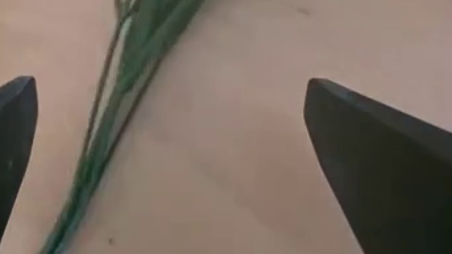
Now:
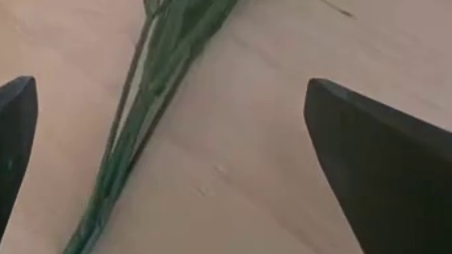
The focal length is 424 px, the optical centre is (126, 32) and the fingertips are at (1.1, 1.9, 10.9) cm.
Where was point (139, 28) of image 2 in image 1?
[111, 29]
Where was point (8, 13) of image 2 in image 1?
out of view
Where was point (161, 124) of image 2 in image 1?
[135, 118]
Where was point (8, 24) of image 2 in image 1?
out of view
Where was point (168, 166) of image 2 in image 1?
[145, 158]
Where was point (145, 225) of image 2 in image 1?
[123, 211]
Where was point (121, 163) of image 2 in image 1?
[99, 155]
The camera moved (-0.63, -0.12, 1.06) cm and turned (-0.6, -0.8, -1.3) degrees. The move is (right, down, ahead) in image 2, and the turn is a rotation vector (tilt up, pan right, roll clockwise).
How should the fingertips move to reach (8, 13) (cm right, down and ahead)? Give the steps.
Same point in image 1: out of view, so can't triangulate
Depth by eye ≈ 13.9 cm
Right of the camera = (x - centre x) * depth / focal length = (8 - 126) * 13.9 / 424 = -3.9 cm
Down from the camera = (y - centre y) * depth / focal length = (13 - 32) * 13.9 / 424 = -0.6 cm
Offset = (right, down, depth) - fingertips = (-3.9, -0.6, 13.9) - (1.1, 1.9, 10.9) = (-5.0, -2.5, 3.0) cm
Between the fingers? no
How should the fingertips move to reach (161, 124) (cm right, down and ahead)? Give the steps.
Same point in image 1: (135, 118)
Lens distortion: small
With the camera's turn undone = (135, 118) rotated by (0.6, 0.8, 1.3) degrees = (139, 114)
Shift in x = 139 - 161 = -22 px
Pixels from centre = 139 - 126 = 13 px
Depth = (focal length * move right - pixels from centre * move ahead) / shift = (424 * (-0.63) - 13 * 1.06) / (-22) = (-267.12 - 13.78) / (-22) = -280.9 / (-22) = 12.8 cm
Right of the camera = (x - centre x) * depth / focal length = (161 - 126) * 12.8 / 424 = 1.1 cm
Down from the camera = (y - centre y) * depth / focal length = (124 - 32) * 12.8 / 424 = 2.8 cm
Offset = (right, down, depth) - fingertips = (1.1, 2.8, 12.8) - (1.1, 1.9, 10.9) = (0.0, 0.9, 1.9) cm
Between the fingers? maybe
